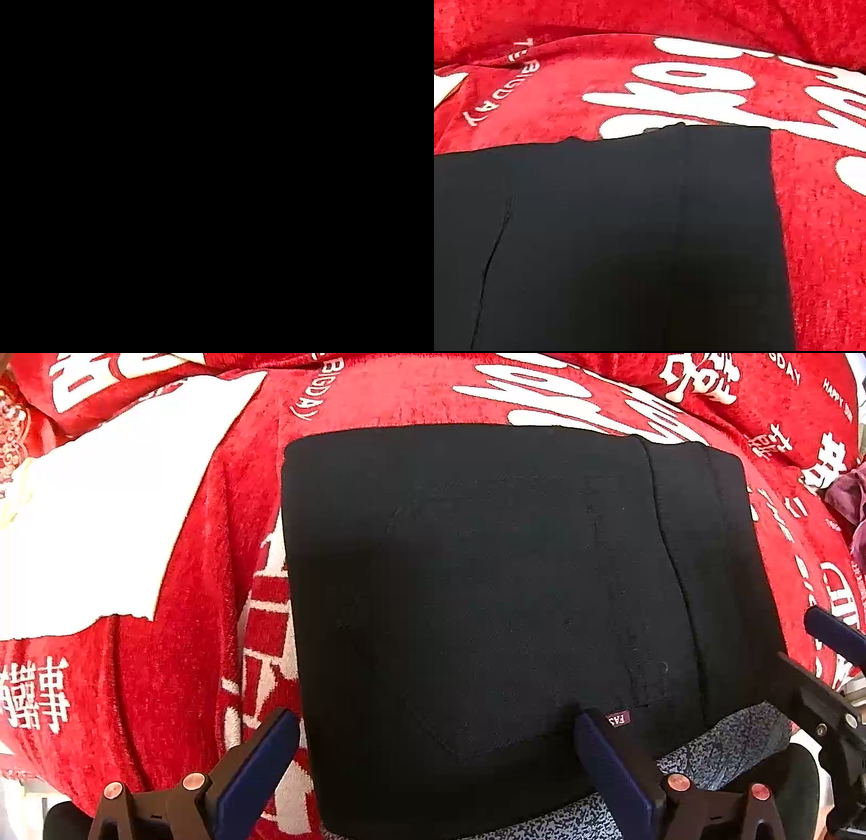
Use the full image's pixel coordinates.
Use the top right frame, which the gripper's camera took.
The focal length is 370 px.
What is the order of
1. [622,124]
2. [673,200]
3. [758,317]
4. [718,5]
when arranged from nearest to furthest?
[758,317]
[673,200]
[622,124]
[718,5]

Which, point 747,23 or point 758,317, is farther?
point 747,23

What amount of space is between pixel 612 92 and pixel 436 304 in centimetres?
28.5

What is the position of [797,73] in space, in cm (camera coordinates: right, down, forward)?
(17.3, -12.9, 41.4)

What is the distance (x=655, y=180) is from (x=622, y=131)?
0.154 meters

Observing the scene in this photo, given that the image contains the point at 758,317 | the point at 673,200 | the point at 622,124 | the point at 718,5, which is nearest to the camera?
the point at 758,317

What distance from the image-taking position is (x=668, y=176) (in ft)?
0.586

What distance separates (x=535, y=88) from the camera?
17.62 inches

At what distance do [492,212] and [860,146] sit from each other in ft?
0.967

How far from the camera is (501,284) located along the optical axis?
15.4 cm

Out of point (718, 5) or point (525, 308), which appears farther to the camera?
point (718, 5)

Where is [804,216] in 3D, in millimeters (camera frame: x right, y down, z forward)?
(104, 24, 236)

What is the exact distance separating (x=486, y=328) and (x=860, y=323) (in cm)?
19.8

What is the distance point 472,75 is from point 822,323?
0.547 m

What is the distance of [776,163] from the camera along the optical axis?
27.9 centimetres

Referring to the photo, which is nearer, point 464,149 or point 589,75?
point 464,149

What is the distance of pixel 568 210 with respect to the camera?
0.173m

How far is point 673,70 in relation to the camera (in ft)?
1.391

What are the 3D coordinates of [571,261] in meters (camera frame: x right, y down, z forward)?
(-0.034, 0.037, 0.157)

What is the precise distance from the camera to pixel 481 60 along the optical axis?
0.544 m

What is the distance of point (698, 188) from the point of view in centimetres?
17.4

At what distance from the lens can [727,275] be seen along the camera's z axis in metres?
0.147

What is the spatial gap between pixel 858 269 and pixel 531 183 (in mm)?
199
